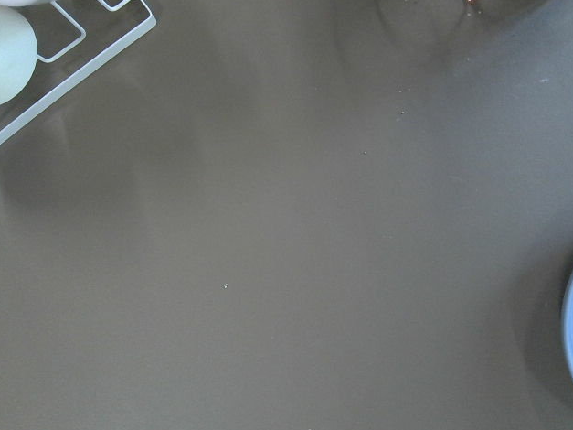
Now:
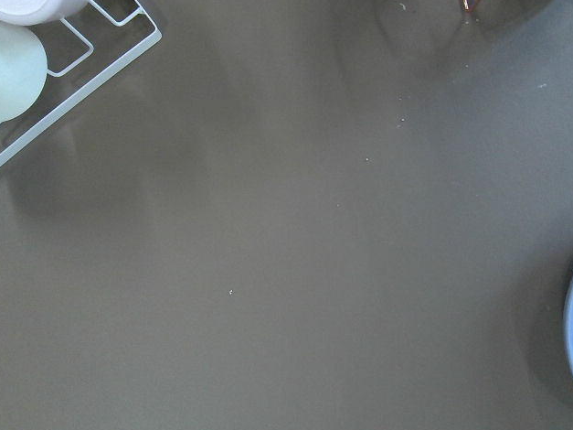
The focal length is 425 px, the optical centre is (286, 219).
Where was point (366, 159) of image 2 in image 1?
[364, 152]
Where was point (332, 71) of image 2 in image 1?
[331, 62]
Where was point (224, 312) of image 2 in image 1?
[218, 306]
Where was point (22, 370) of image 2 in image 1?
[10, 365]
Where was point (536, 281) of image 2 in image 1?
[535, 277]
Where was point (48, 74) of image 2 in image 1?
[38, 59]
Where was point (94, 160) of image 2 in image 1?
[86, 149]
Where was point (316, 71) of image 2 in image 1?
[315, 61]
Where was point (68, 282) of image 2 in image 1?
[58, 274]
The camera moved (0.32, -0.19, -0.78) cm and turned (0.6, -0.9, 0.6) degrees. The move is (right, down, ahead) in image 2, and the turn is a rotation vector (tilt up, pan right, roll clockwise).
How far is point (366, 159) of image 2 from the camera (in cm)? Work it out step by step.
Same point in image 1: (364, 152)
Lens distortion: small
With the camera's turn undone = (364, 152) rotated by (-0.6, 0.9, -0.6) degrees = (370, 156)
Parallax in x = 370 - 366 = 4 px, too small to triangulate
Depth ≈ 38.8 cm
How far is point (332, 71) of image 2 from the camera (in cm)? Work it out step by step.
Same point in image 1: (331, 62)
Lens distortion: small
With the camera's turn undone = (331, 62) rotated by (-0.6, 0.9, -0.6) degrees = (336, 66)
Parallax in y = 66 - 71 = -5 px, too small to triangulate
Depth ≈ 39.2 cm
